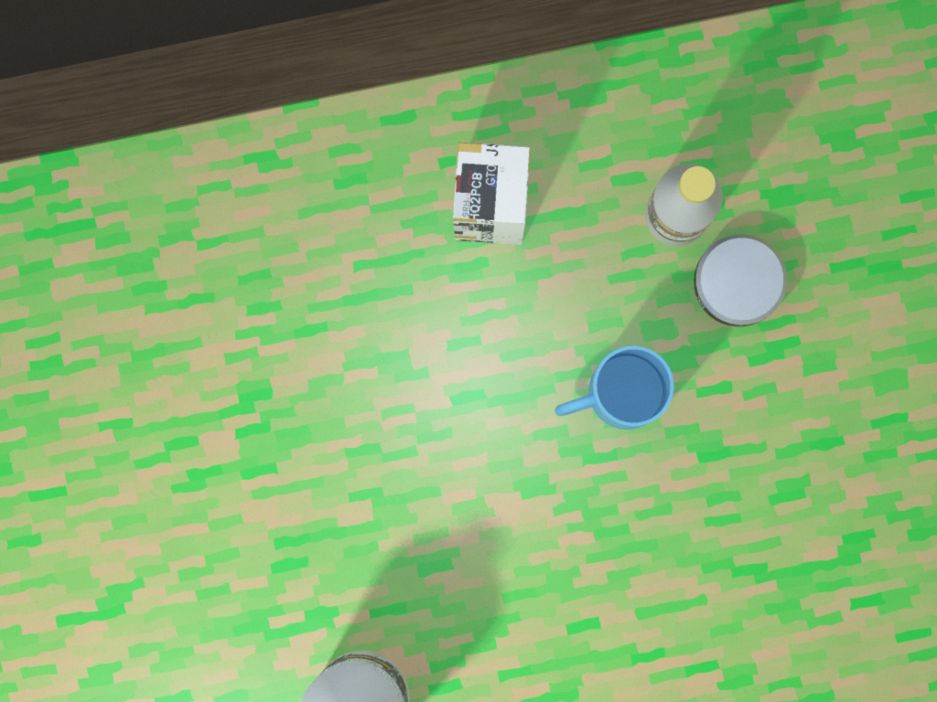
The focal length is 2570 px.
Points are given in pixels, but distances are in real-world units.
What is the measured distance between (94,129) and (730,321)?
4.077 feet

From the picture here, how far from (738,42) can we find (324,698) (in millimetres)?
756

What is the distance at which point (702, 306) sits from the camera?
94.84 inches

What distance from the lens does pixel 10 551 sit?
2408 millimetres

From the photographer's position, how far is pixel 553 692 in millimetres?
2398

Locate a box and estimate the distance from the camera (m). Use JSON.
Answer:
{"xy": [490, 193], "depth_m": 2.241}

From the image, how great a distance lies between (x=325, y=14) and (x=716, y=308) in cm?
113.8

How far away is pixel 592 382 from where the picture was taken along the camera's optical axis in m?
2.341

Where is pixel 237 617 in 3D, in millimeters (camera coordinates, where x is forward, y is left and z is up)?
(2404, 216, -250)

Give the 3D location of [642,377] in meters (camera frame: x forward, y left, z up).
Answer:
(2.412, -0.164, -0.025)

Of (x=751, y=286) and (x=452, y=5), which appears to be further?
(x=452, y=5)

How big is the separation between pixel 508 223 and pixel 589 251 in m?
0.192

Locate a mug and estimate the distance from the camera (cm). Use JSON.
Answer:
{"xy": [627, 389], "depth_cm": 241.1}

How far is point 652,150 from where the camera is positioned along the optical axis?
7.970 ft

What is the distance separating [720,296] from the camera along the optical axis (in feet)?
7.826

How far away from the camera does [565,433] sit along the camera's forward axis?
2413mm

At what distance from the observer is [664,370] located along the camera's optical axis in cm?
233.3
